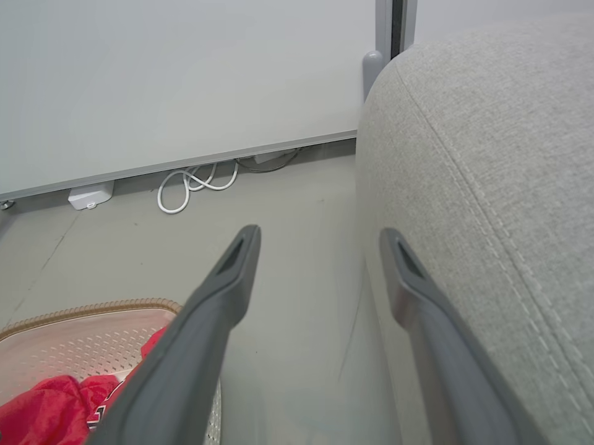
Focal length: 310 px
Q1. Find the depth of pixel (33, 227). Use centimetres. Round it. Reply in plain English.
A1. Measured from the camera, pixel (33, 227) is 76 centimetres away.

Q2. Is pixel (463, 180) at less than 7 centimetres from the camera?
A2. no

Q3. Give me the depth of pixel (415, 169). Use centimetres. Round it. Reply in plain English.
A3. The estimated depth of pixel (415, 169) from the camera is 19 centimetres.

